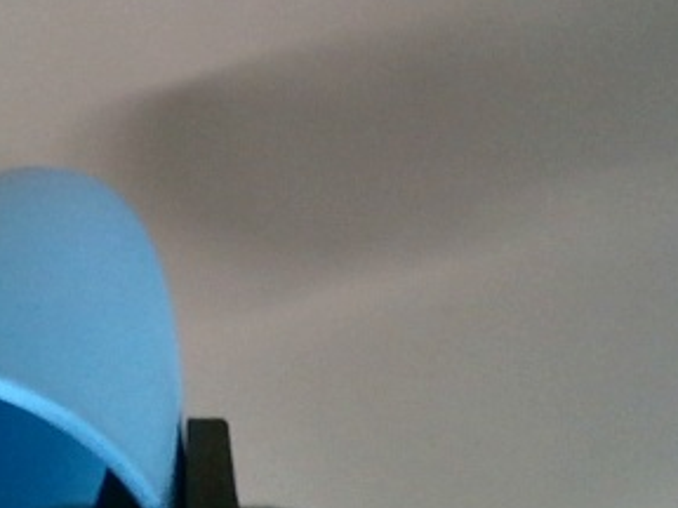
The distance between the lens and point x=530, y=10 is 28.4cm.
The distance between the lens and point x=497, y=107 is 30.0cm.
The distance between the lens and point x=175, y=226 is 30.2cm.
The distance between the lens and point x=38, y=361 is 12.8cm.
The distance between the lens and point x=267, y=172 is 29.8cm.
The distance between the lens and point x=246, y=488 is 36.6cm.
